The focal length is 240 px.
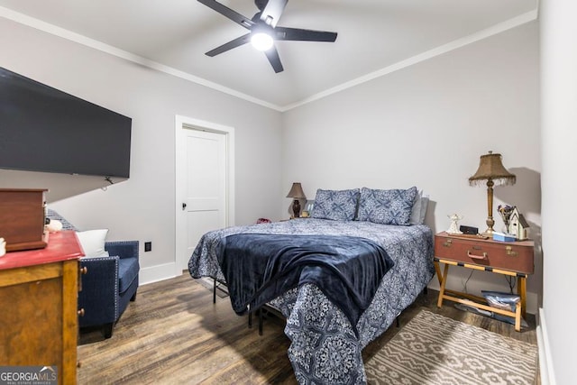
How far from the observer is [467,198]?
2.52m

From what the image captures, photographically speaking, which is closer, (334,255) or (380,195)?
(334,255)

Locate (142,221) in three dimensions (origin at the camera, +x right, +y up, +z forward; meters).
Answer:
(-1.78, -0.35, 2.93)

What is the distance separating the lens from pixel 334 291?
122cm

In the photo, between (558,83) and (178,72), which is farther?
(178,72)

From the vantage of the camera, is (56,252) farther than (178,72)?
No

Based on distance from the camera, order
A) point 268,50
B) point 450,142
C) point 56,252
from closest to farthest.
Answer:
point 56,252 < point 268,50 < point 450,142

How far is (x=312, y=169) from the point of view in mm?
4051

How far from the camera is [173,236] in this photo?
320cm

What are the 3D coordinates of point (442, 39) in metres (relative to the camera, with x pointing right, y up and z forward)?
(1.65, 1.65, 2.57)

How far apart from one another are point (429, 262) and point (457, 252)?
14.3 inches

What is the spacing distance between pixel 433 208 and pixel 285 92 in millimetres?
2757

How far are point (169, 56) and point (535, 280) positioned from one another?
4.43 meters

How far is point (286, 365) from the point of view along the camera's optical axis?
59.2 inches

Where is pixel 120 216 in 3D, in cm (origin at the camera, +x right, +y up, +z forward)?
(-193, -28, 275)

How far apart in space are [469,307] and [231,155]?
11.4 feet

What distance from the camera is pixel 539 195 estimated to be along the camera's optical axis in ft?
7.03

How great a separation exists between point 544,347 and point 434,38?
9.26 ft

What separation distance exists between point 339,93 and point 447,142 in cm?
171

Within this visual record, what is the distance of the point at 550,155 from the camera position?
1392 millimetres

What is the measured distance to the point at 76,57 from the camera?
8.11ft

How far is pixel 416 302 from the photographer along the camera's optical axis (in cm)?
242

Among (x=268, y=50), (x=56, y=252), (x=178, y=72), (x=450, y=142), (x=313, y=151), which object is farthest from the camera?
(x=313, y=151)
